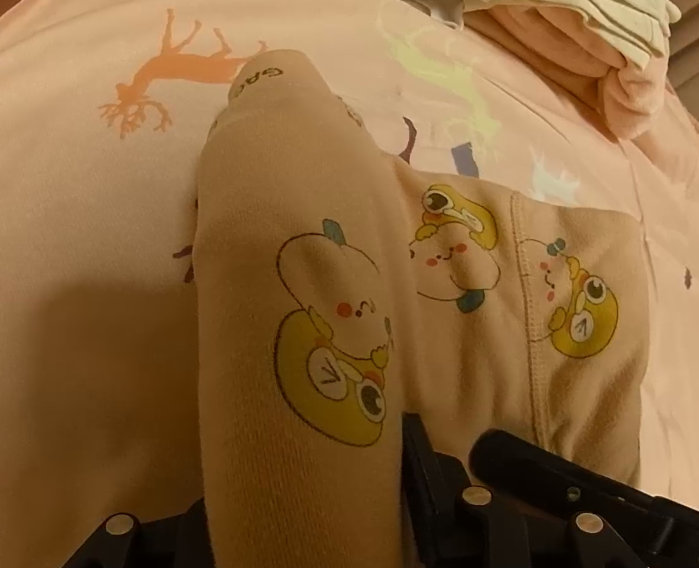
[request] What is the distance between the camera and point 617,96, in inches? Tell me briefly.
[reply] 9.5 in.
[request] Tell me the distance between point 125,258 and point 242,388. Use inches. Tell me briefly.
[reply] Looks like 2.8 in.
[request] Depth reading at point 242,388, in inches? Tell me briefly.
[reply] It's 2.4 in away.
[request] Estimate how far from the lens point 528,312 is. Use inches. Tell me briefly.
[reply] The camera is 4.6 in from point 528,312.
